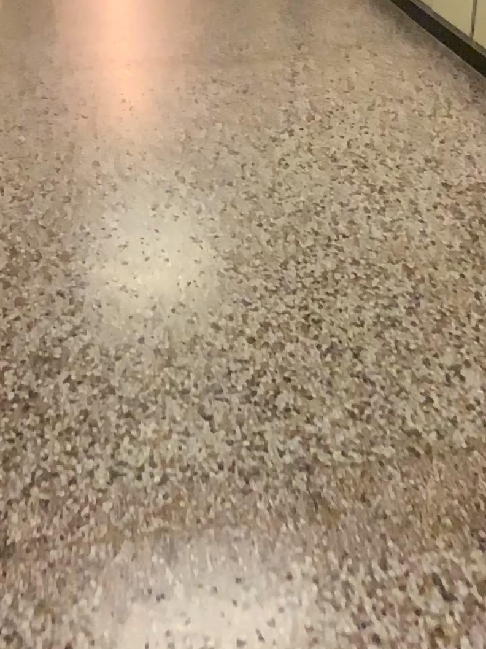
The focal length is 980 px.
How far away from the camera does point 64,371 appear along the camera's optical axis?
7.86 feet

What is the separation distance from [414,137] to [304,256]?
1133 millimetres

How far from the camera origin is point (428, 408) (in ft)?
7.37

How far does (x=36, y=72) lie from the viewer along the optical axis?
4.56 metres

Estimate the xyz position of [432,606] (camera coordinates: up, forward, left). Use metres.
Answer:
(-0.50, 1.74, -0.33)

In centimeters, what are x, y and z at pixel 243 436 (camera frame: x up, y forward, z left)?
(-25, 217, 0)

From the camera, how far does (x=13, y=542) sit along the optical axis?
190 centimetres

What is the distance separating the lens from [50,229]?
3.10m

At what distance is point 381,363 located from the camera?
242 cm

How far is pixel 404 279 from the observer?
278 cm

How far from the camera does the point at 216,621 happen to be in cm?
172

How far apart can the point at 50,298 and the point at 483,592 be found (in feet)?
4.80

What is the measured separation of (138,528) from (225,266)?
1.11 metres

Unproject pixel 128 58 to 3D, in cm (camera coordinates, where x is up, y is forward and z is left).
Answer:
(129, 473, 56)

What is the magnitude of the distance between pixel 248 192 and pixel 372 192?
42 centimetres

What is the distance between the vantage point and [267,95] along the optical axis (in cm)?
425
